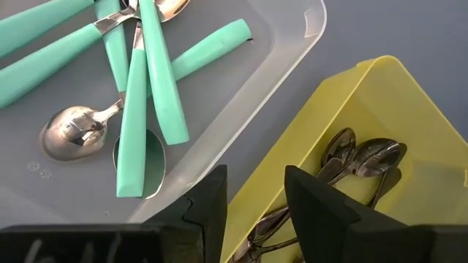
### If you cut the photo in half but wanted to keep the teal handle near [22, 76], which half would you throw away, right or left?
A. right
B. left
A

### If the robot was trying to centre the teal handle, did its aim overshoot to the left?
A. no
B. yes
A

